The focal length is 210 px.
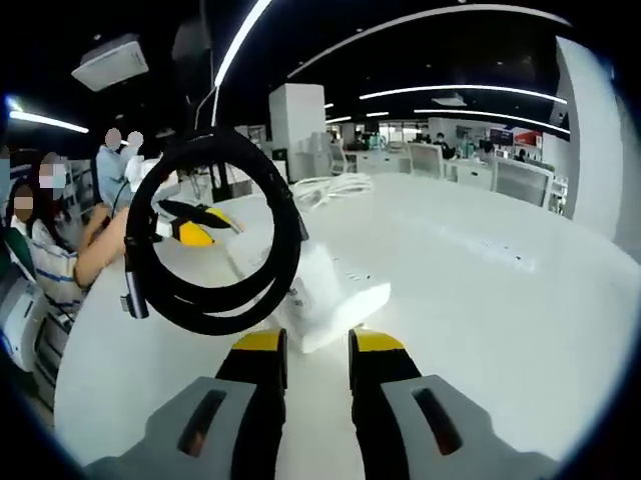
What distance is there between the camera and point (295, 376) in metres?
0.123

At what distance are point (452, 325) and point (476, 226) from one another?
0.309 meters

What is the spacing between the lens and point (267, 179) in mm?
100

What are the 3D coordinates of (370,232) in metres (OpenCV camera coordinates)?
(0.083, -0.012, 0.341)

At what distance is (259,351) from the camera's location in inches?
3.12

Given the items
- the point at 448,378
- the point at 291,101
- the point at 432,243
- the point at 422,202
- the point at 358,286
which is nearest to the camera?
the point at 448,378

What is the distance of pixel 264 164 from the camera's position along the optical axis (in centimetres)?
9.7

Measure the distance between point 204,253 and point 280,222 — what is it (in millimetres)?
248

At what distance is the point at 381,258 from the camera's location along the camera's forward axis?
26.3 cm

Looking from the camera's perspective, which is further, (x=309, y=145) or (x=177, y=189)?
(x=309, y=145)

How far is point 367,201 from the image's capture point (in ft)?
1.690

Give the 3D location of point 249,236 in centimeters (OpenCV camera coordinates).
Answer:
(-9.2, -0.4, 27.4)

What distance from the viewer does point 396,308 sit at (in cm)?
17.9

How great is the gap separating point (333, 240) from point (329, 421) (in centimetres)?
25.2

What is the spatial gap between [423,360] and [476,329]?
6.5 cm

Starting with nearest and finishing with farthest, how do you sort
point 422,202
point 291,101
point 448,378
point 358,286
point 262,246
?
point 448,378 < point 358,286 < point 262,246 < point 422,202 < point 291,101

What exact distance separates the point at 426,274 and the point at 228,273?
237mm

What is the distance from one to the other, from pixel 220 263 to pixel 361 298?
200 mm

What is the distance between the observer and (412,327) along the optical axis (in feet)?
0.510

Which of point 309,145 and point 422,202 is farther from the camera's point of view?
point 309,145

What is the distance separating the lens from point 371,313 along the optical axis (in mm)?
176

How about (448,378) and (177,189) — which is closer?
(448,378)

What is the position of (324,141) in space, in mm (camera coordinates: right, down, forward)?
(96, -1923, 3842)
